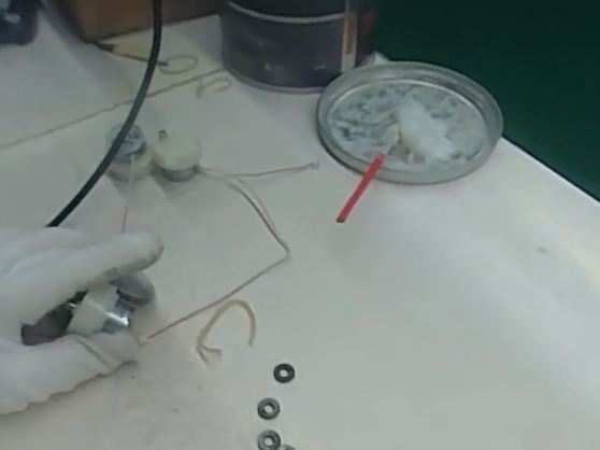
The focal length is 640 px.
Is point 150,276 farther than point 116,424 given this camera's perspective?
Yes

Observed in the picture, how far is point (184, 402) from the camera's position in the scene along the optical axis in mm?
311

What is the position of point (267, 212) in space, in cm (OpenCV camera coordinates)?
(-2.0, -0.8, 39.3)

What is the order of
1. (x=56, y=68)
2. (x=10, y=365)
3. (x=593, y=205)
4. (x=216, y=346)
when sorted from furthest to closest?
1. (x=56, y=68)
2. (x=593, y=205)
3. (x=216, y=346)
4. (x=10, y=365)

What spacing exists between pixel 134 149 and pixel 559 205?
269 mm

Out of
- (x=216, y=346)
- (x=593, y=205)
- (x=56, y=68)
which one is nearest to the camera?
(x=216, y=346)

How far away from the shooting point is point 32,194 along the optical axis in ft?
1.465

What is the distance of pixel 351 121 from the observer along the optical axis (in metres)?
0.472

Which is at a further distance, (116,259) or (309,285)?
(309,285)

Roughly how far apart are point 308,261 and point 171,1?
266 mm

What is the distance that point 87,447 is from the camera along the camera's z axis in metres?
0.290

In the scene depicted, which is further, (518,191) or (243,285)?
(518,191)

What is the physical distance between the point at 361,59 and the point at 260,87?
0.289ft

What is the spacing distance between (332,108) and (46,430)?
29.2 centimetres

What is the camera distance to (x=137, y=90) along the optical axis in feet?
1.560

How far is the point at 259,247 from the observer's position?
0.376 m

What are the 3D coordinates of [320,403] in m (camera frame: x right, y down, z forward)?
(0.010, 0.086, 0.308)

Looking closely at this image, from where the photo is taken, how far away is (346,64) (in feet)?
1.596

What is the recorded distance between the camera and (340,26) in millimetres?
458

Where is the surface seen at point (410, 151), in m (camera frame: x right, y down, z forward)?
(0.076, -0.051, 0.440)

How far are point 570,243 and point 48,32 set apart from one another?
0.443 meters

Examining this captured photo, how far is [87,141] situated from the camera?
42.4cm

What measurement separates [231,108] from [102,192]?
0.413 feet
